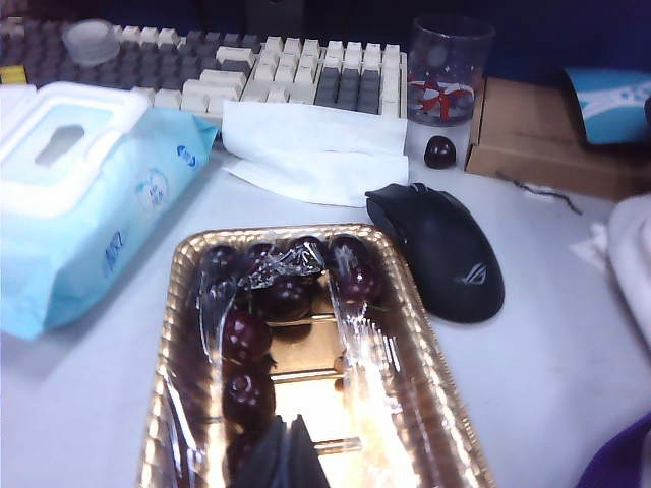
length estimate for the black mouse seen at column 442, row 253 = 11.0 cm
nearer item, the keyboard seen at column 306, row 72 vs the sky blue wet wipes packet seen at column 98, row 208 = the sky blue wet wipes packet
